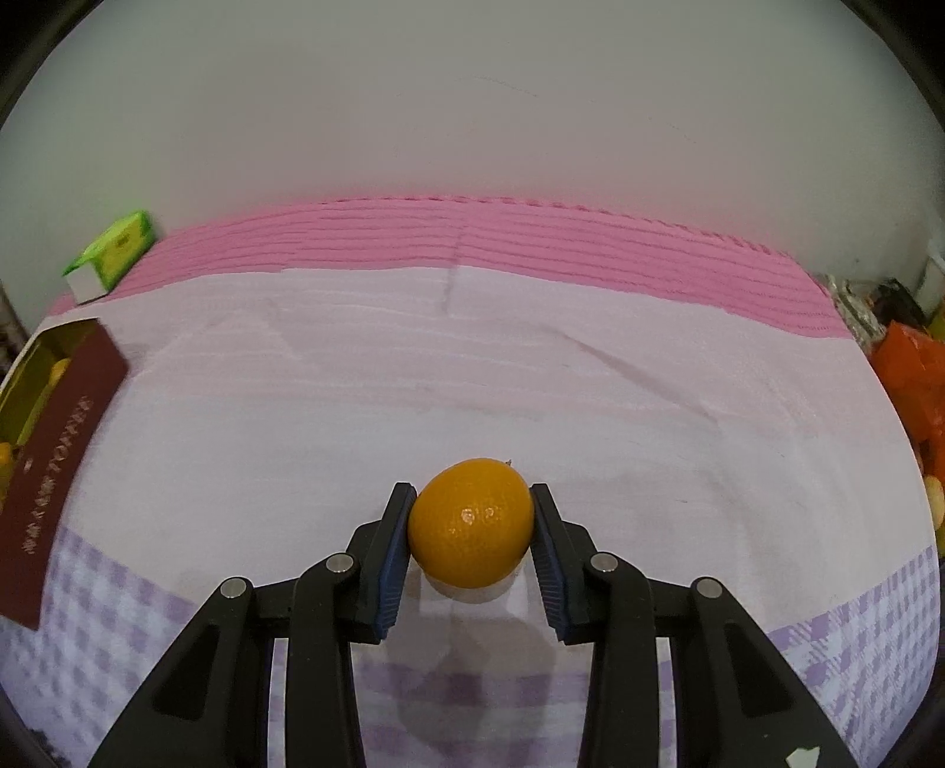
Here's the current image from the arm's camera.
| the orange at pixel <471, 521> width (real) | 35 mm |
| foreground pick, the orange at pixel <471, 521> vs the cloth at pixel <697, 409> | The orange |
